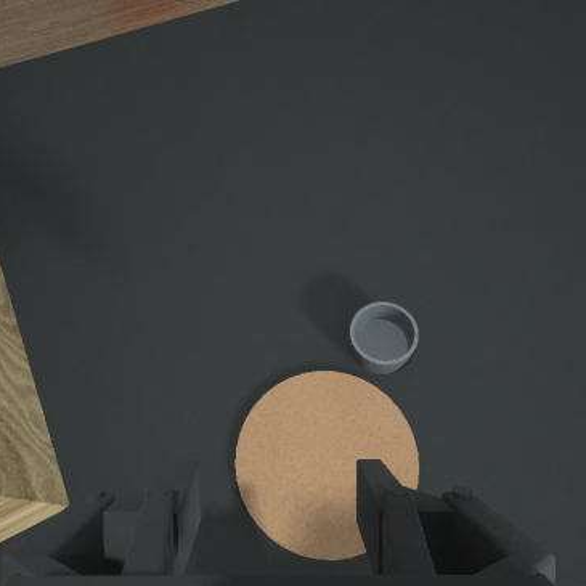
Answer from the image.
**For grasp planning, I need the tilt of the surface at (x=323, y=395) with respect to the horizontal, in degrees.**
0°

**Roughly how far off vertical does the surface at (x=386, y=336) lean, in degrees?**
90°

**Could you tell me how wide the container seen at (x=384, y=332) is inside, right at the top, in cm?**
3 cm

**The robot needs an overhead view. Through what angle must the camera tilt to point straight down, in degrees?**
27°

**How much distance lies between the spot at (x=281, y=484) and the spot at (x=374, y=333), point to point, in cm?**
9 cm

